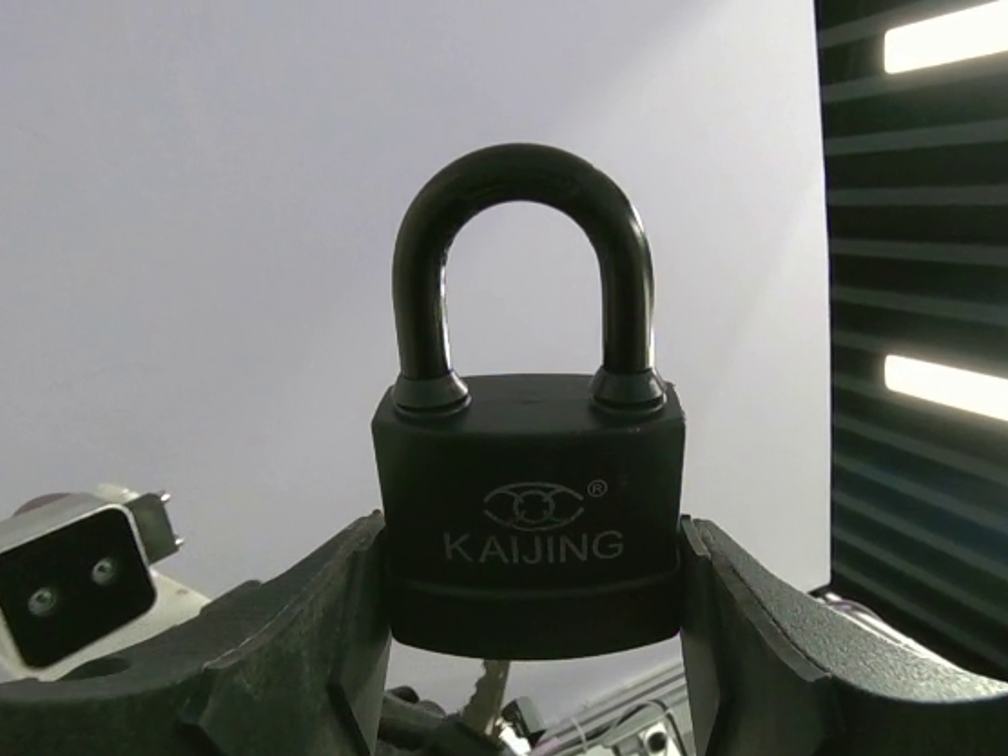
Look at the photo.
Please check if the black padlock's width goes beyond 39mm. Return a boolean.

True

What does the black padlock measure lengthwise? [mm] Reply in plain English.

The span of the black padlock along its longest direction is 87mm.

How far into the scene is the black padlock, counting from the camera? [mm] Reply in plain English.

The photo places the black padlock at a depth of 117mm.

